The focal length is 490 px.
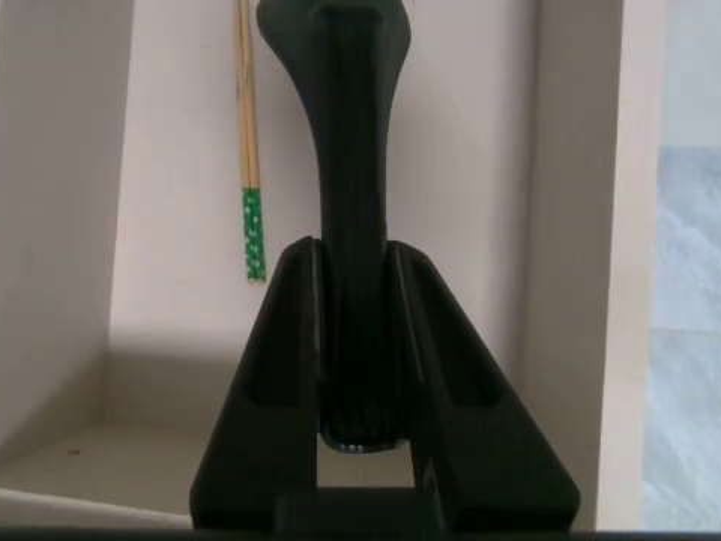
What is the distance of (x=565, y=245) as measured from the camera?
310 millimetres

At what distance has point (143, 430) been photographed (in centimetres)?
38.1

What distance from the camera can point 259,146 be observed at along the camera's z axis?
0.40 metres

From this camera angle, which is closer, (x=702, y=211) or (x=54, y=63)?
(x=54, y=63)

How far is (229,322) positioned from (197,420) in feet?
0.28

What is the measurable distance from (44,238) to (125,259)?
9.0 centimetres

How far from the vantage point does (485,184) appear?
0.40 meters

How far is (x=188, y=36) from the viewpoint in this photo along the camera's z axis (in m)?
0.40

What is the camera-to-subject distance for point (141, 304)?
39.7cm

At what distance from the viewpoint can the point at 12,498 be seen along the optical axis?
0.25m

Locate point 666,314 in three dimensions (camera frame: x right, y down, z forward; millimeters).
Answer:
(440, 64, 745)

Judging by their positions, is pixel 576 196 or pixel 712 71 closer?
pixel 576 196

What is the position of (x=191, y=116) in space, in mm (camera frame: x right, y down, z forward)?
(-142, -129, 399)

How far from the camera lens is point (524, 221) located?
0.38 m

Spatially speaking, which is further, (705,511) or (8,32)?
(705,511)

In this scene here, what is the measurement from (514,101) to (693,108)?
0.870ft

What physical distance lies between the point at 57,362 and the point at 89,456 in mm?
70
